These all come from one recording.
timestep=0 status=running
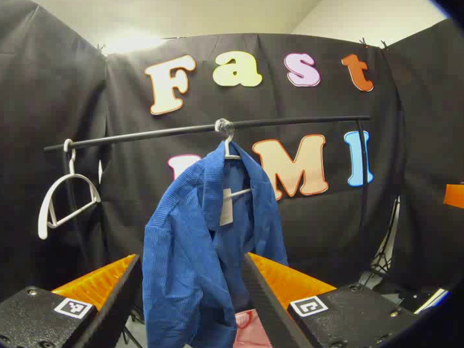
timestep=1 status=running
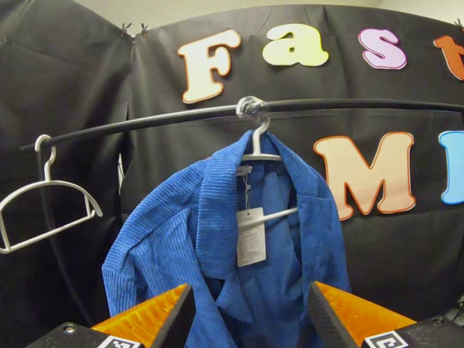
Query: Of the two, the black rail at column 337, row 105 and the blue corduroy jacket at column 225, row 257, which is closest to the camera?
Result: the blue corduroy jacket
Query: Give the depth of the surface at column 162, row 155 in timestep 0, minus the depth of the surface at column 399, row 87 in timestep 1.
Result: 0.269 m
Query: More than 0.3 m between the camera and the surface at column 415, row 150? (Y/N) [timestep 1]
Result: Y
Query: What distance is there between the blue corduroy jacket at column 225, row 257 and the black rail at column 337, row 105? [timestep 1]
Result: approx. 0.275 m
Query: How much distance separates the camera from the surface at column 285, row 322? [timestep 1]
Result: approx. 0.348 m
